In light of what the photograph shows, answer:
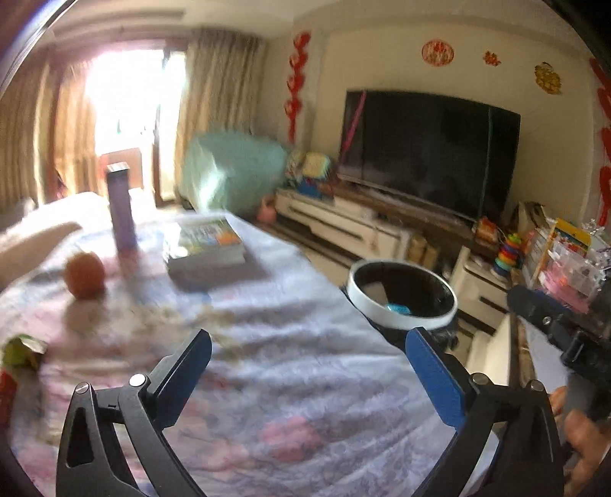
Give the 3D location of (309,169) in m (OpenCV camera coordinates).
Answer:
(0.002, -0.701, 1.792)

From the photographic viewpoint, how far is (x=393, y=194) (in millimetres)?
1438

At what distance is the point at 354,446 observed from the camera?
0.562ft

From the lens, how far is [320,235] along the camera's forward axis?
1714mm

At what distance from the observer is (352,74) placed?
1477 millimetres

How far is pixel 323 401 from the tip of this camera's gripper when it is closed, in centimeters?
14.5

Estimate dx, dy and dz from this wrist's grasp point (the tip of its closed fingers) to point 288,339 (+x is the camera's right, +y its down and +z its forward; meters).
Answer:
(-0.027, 0.069, 0.171)

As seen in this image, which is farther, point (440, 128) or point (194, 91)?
point (194, 91)

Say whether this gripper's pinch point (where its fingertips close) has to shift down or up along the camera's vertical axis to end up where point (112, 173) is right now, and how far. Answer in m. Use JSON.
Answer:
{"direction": "up", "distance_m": 0.228}

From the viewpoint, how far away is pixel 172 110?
171.7cm

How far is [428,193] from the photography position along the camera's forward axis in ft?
4.122

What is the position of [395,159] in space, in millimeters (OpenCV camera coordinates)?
(534, -620, 1347)

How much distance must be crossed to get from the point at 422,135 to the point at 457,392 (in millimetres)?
1488

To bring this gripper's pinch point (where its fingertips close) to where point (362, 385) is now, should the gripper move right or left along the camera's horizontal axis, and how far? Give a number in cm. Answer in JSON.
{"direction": "right", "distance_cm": 6.0}

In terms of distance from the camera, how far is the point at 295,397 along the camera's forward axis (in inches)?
8.73

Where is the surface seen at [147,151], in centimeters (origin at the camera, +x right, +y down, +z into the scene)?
(-211.3, -140.0, 239.3)

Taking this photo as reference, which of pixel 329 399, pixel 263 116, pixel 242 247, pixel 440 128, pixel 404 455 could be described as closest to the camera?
pixel 404 455

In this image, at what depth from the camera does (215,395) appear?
0.209 meters

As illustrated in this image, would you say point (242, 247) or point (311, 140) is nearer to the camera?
point (242, 247)

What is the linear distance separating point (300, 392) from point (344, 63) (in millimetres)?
2171

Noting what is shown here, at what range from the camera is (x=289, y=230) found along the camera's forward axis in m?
1.938

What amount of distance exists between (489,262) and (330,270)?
3.187ft

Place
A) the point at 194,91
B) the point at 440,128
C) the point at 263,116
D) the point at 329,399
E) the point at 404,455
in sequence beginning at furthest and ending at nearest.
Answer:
1. the point at 263,116
2. the point at 194,91
3. the point at 440,128
4. the point at 329,399
5. the point at 404,455

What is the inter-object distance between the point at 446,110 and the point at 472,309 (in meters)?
1.140

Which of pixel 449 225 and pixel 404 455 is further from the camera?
pixel 449 225

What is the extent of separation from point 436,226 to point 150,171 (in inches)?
127.67

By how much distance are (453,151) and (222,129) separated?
6.775ft
